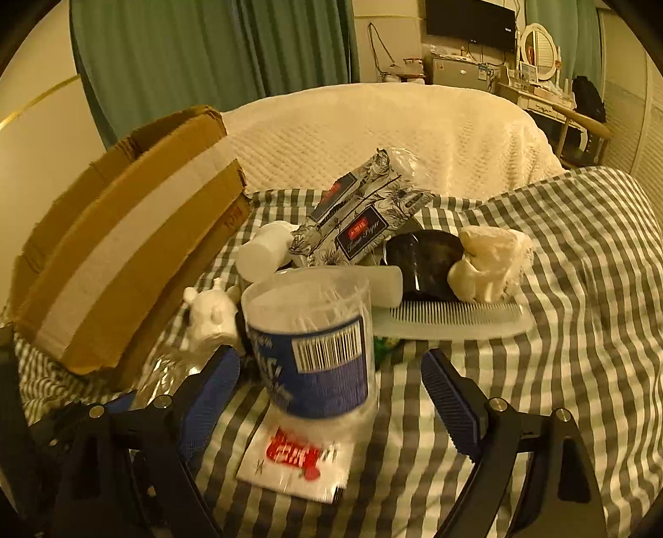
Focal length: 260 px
If I'm looking through this camera, how far away is the spot at pixel (461, 237)?
163 mm

How far off is the spot at pixel (278, 265) from whoever took this picture?
183 mm

Estimate the true distance between the spot at pixel (466, 469) and the spot at pixel (391, 141).
373 mm

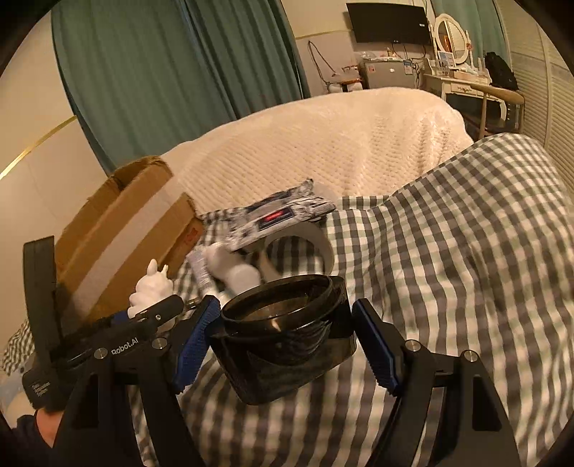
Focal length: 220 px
If I'm looking through this camera, how far away is the spot at pixel (355, 125)?
357 mm

How far off is the spot at pixel (252, 54) from whoever took this picture?
1541 mm

Estimate the true distance between the spot at pixel (252, 54) and the spot at pixel (355, 125).
2020 mm

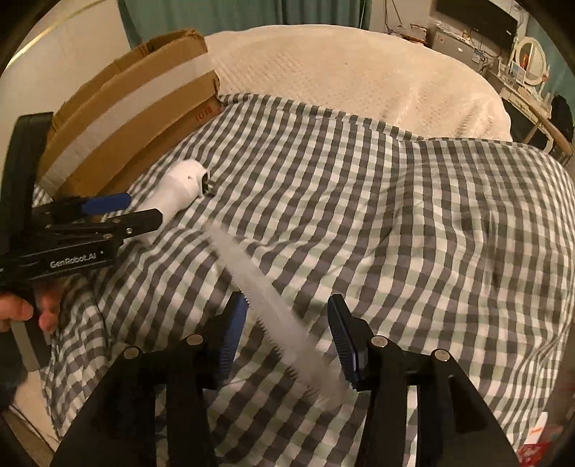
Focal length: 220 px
If I'm looking through this camera, how far away is the spot at pixel (345, 146)?
234 mm

How far off is the spot at pixel (138, 179) from whoever took this picture?
247 mm

Estimate the true distance between the spot at pixel (357, 352) and the spot at pixel (333, 264).
81 mm

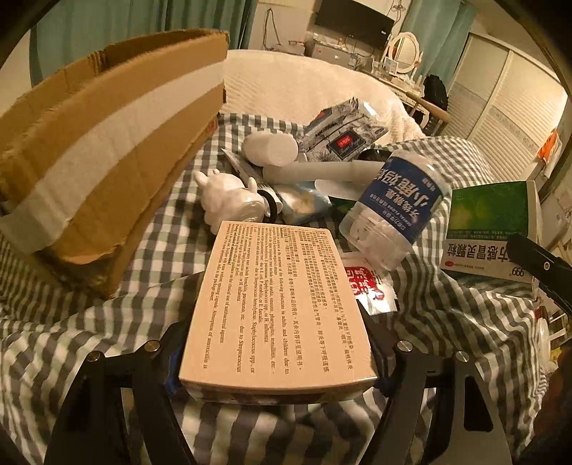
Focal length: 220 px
If I'm looking through this camera, how far away is the spot at pixel (246, 100)?
306 mm

How far off is the spot at pixel (262, 137) from whoever took this picture?
214 mm

Estimate the true distance between the spot at pixel (246, 100) and the spot at pixel (262, 137).
158 mm

